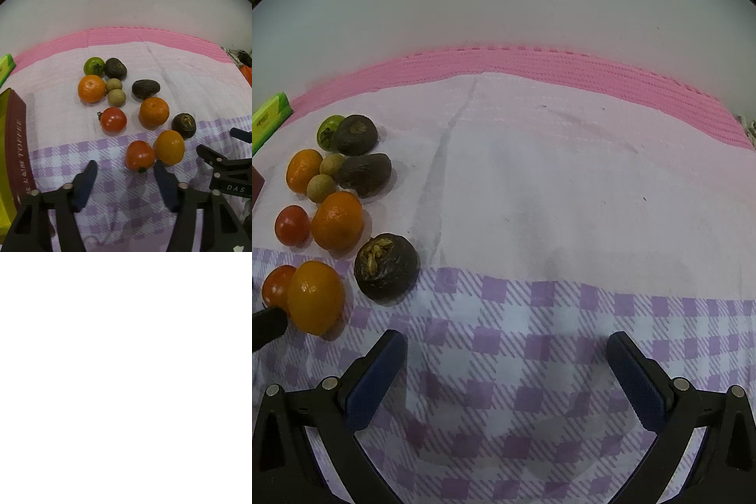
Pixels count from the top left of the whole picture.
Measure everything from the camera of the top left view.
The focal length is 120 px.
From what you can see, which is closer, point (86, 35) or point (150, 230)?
point (150, 230)

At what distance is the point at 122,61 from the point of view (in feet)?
0.72

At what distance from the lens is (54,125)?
151 mm

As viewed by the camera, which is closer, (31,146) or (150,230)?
(150,230)

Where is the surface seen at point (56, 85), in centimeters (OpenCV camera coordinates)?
(-12.6, -7.6, 18.3)

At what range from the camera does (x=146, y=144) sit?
128 millimetres

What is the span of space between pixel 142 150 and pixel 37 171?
0.466 feet

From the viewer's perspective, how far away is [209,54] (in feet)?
1.03

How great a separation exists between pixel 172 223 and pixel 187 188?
91 mm

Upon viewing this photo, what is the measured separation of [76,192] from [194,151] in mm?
156

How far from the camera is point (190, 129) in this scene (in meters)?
0.14

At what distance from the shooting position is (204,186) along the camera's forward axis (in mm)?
128

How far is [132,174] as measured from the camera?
0.13m

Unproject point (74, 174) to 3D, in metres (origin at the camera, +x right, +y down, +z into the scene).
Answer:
(-0.063, 0.058, 0.126)

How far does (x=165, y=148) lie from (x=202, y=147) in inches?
2.55

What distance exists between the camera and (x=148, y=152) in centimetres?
12.0

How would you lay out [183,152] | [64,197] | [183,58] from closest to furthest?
1. [64,197]
2. [183,152]
3. [183,58]
